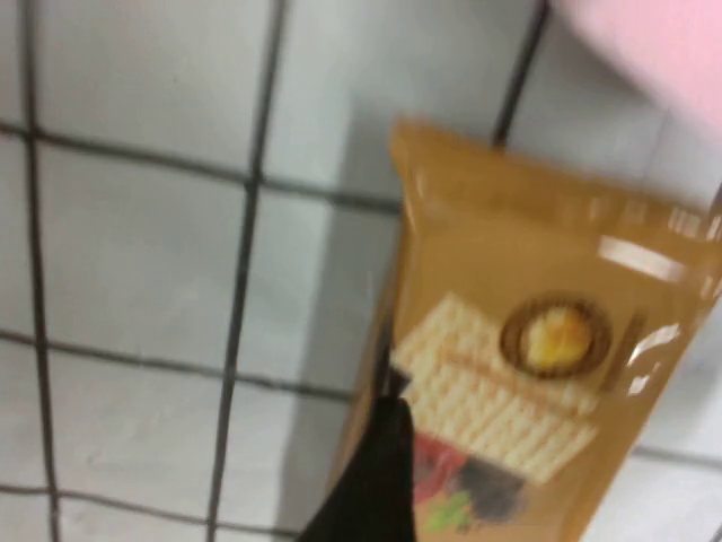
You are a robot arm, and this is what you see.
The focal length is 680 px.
Say the depth of pixel (244, 171). (Unit: centimetres) Number only. -> 12.9
depth of pixel (406, 112)
(Unit: centimetres) Number only. -> 12.0
distance camera pixel (359, 110)
(Unit: centimetres) Number only. -> 12.1
